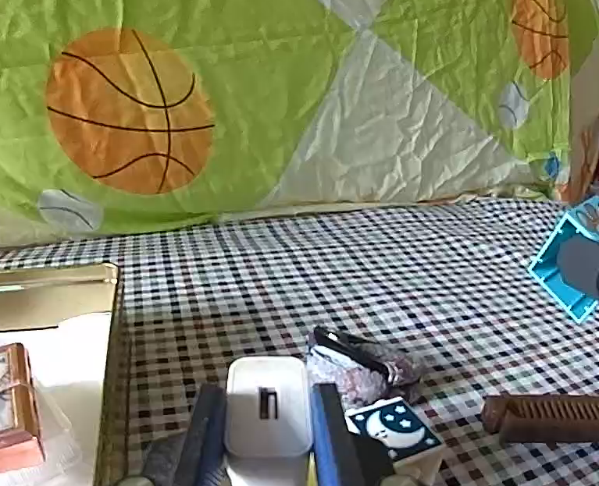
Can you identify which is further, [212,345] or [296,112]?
[296,112]

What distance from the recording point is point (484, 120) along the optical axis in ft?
1.890

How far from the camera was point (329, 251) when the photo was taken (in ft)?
1.470

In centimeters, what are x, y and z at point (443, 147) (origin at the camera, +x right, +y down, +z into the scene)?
(17.7, -11.8, 56.3)

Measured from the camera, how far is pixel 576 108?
680 mm

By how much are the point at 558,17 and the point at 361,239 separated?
470mm

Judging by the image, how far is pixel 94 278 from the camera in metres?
0.287

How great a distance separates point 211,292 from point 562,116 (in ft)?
1.880

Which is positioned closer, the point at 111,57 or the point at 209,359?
the point at 209,359

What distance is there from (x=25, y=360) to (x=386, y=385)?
18.1 centimetres

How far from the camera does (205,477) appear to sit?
8.3 centimetres

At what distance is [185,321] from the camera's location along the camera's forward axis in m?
0.328

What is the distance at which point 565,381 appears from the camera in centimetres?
27.1

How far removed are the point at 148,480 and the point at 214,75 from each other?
40.3cm

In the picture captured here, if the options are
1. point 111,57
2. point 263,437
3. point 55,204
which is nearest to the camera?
point 263,437

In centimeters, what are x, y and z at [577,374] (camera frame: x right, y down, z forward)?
(19.1, 8.5, 27.7)

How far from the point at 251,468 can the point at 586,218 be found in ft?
0.480

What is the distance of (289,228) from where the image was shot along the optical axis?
50.7cm

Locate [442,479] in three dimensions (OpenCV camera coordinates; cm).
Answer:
(7.0, 11.1, 20.0)

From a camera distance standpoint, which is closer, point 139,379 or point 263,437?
point 263,437

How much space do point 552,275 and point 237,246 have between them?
1.073ft

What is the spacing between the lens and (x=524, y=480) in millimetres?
195

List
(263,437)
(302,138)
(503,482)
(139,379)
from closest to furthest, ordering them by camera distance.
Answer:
(263,437), (503,482), (139,379), (302,138)
